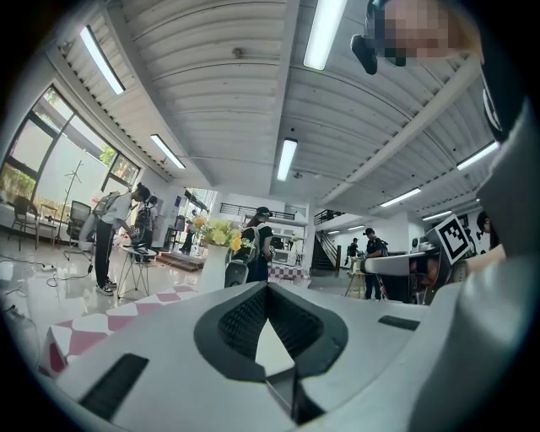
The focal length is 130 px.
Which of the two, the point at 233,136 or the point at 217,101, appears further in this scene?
the point at 233,136

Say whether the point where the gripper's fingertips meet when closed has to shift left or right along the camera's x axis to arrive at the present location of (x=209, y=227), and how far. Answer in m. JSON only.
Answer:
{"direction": "left", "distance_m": 0.218}

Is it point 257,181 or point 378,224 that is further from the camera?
point 378,224

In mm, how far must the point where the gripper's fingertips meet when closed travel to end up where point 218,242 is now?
346

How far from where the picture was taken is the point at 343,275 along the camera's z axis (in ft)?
14.848

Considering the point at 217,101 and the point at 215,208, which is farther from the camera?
the point at 215,208

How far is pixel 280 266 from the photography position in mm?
2047

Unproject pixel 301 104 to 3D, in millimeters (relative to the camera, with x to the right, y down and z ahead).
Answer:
(431, -1555, 1422)

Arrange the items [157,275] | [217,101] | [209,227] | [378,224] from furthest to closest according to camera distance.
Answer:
[378,224]
[157,275]
[217,101]
[209,227]

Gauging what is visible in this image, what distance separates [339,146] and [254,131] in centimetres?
157.4

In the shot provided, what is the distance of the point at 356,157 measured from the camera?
215.6 cm

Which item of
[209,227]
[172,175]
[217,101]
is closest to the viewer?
[209,227]

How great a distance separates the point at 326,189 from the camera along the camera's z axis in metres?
3.658

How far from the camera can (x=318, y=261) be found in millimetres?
4871

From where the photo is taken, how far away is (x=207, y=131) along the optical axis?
2.064m

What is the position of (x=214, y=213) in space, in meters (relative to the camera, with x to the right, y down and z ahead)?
(-2.069, -0.082, 4.487)

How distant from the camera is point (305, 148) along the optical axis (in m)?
2.255

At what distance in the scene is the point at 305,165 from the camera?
9.149 ft

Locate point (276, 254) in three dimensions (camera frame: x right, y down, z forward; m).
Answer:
(0.106, 0.746, 2.359)

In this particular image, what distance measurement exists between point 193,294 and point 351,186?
393.2 cm

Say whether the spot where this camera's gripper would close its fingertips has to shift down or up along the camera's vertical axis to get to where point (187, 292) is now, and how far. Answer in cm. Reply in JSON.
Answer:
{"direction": "down", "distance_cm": 27.9}

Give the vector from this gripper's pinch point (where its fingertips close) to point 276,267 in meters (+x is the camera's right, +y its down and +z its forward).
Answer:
(0.083, 0.792, 1.879)

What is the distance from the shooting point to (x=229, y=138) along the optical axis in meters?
2.243

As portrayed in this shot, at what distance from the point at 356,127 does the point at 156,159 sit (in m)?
5.121

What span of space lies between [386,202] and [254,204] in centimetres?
427.9

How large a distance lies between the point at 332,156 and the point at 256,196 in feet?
8.470

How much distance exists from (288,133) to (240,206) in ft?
10.894
